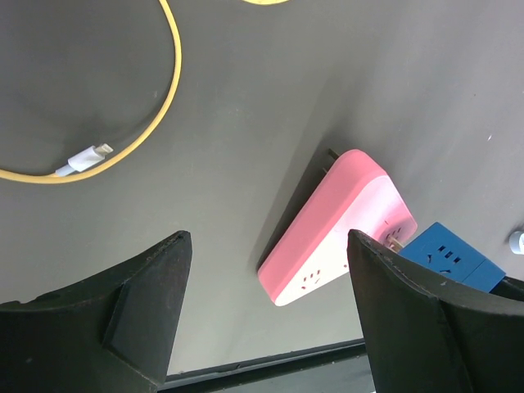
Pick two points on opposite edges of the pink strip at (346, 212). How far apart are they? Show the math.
Real span: about 10.4 cm
Opposite edges: (269, 253), (395, 187)
Apparent span = sqrt((395 - 269)^2 + (253 - 187)^2) = 142 px
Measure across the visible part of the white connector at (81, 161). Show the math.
Real span: about 2.9 cm
Opposite edges: (57, 175), (109, 146)
Apparent span = sqrt((109 - 57)^2 + (175 - 146)^2) = 60 px
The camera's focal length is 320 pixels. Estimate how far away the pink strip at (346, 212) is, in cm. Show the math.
Distance from the camera = focal length * real span / apparent span = 320 * 10.4 / 142 = 23.4 cm
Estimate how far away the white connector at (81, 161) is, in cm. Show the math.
Distance from the camera = focal length * real span / apparent span = 320 * 2.9 / 60 = 15.5 cm
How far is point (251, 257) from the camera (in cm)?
25.8
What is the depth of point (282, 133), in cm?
21.1
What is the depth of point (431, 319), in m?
0.071
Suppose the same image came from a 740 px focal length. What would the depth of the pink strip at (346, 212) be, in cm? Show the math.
Distance from the camera = focal length * real span / apparent span = 740 * 10.4 / 142 = 54.2 cm
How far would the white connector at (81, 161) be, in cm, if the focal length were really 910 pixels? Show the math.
Distance from the camera = focal length * real span / apparent span = 910 * 2.9 / 60 = 44.0 cm
